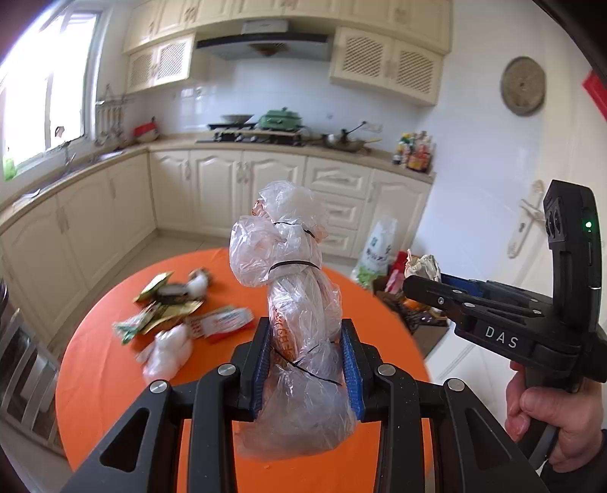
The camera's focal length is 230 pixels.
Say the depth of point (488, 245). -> 0.824 m.
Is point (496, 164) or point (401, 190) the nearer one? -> Point (496, 164).
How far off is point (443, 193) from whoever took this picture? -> 1.292 m.
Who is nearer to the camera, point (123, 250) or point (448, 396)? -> Point (448, 396).
